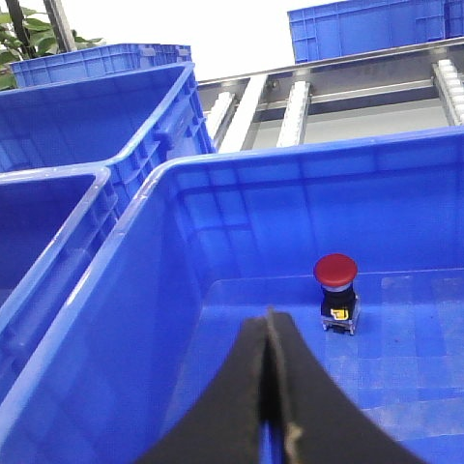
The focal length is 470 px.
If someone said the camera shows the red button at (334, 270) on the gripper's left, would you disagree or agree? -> disagree
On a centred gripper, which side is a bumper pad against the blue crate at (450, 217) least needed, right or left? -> left
